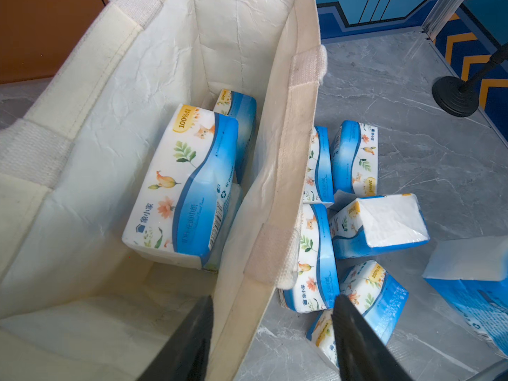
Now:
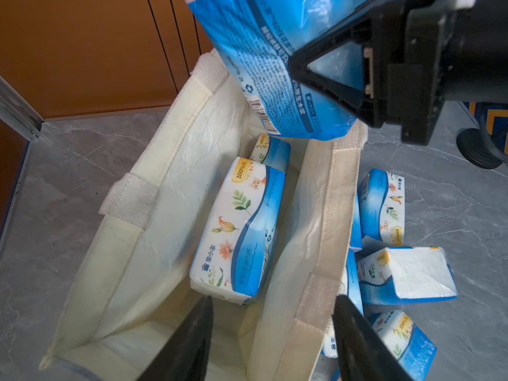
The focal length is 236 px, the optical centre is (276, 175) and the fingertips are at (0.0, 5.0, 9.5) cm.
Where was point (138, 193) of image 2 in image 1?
[38, 145]
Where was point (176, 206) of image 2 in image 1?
[102, 163]
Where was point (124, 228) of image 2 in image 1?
[19, 186]
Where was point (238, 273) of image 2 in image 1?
[181, 232]
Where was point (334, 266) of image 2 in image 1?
[288, 214]
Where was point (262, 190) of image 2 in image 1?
[209, 140]
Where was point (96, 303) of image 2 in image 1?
out of view
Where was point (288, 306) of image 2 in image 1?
[239, 262]
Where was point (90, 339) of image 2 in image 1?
out of view
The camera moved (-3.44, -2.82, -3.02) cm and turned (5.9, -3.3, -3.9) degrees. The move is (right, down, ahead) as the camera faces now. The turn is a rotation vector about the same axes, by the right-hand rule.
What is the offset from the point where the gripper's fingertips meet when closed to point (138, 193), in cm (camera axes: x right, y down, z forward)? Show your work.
Match in image 1: (38, 145)
Lens distortion: small
With the camera's turn undone = (38, 145) rotated by (-5.9, 3.3, 3.9) degrees = (68, 156)
Disparity in x = 68 - 138 = -70 px
Pixels from centre = 68 - 276 = -208 px
Depth = (focal length × move right - pixels from centre × move ahead) / disparity = (236 × (-3.44) - (-208) × (-3.02)) / (-70) = (-811.84 - 628.16) / (-70) = -1440 / (-70) = 20.6 cm
Right of the camera = (x - centre x) × depth / focal length = (138 - 276) × 20.6 / 236 = -12.0 cm
Down from the camera = (y - centre y) × depth / focal length = (193 - 175) × 20.6 / 236 = 1.6 cm
Offset = (right, down, depth) - fingertips = (-12.0, 1.6, 20.6) - (0.0, 5.0, 9.5) = (-12.0, -3.4, 11.1) cm
Between the fingers? no
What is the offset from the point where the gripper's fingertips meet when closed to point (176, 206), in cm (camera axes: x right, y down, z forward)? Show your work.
Match in image 1: (102, 163)
Lens distortion: small
With the camera's turn undone = (102, 163) rotated by (-5.9, 3.3, 3.9) degrees = (123, 176)
Disparity in x = 123 - 176 = -53 px
Pixels from centre = 123 - 276 = -153 px
Depth = (focal length × move right - pixels from centre × move ahead) / disparity = (236 × (-3.44) - (-153) × (-3.02)) / (-53) = (-811.84 - 462.06) / (-53) = -1273.9 / (-53) = 24.0 cm
Right of the camera ≈ -10.2 cm
Down from the camera ≈ 3.0 cm
Offset = (right, down, depth) - fingertips = (-10.2, 3.0, 24.0) - (0.0, 5.0, 9.5) = (-10.2, -2.0, 14.5) cm
Between the fingers? no
